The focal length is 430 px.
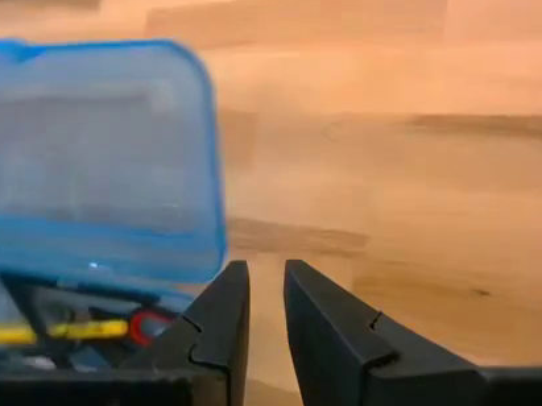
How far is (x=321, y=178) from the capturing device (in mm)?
276

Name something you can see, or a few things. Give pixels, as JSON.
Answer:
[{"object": "red scissors handle", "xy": [147, 327]}]

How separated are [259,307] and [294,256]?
1.58 inches

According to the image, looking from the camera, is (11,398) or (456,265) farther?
(456,265)

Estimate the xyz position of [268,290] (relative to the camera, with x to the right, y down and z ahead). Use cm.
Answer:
(-0.2, 5.6, 27.4)

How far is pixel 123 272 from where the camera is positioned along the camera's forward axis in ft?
0.886

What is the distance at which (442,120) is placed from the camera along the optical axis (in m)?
0.258

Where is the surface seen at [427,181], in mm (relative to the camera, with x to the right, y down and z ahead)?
(89, -12, 255)

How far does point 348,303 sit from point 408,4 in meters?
0.251

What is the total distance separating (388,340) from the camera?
0.067 m

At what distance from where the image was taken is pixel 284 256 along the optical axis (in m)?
0.275

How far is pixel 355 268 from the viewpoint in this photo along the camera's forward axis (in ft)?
0.850

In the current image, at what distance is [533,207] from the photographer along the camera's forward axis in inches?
9.25

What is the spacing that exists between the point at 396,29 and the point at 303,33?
0.195ft

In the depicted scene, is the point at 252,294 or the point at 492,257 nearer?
the point at 492,257

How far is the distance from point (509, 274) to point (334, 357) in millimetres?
198

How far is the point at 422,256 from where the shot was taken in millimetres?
248

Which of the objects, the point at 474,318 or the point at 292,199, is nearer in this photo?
the point at 474,318
